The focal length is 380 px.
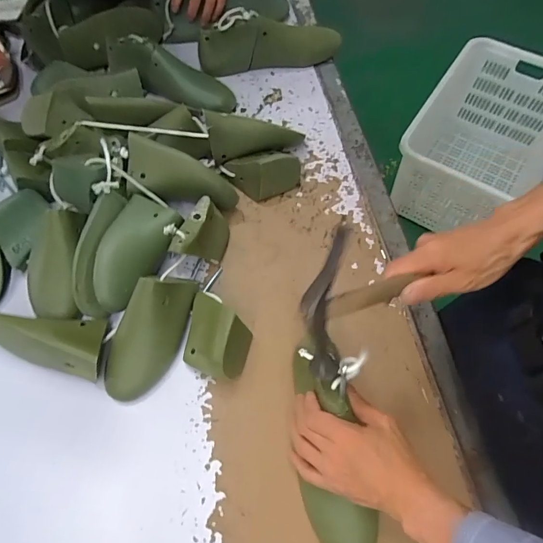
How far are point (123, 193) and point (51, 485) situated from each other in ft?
1.236

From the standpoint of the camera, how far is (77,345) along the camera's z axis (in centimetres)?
44.6

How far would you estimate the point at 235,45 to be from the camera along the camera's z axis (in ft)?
2.271

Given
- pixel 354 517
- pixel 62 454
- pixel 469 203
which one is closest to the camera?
pixel 354 517

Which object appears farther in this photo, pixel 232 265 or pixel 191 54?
pixel 191 54

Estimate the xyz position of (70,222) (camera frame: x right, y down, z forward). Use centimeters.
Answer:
(-27.2, -6.7, 51.3)

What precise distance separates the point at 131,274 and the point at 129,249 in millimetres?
33

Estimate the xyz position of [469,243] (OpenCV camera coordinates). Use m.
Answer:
(0.184, -0.026, 0.360)

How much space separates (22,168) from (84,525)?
0.487 metres

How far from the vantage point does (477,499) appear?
433 millimetres

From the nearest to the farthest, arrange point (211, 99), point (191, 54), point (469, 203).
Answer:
point (211, 99)
point (191, 54)
point (469, 203)

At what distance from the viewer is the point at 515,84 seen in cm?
141.8

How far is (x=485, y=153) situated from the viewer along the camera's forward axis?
154.0 centimetres

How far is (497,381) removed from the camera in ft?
1.241

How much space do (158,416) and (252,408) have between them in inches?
4.58

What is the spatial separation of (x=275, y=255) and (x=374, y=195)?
0.623 ft

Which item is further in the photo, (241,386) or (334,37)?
(334,37)

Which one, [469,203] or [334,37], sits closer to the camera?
[334,37]

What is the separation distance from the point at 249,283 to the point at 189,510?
28.3 centimetres

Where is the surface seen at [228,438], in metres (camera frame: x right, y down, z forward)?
(-0.053, 0.204, 0.464)

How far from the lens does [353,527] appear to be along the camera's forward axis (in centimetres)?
38.8

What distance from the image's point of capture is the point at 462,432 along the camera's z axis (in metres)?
0.456

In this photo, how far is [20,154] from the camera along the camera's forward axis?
602 millimetres
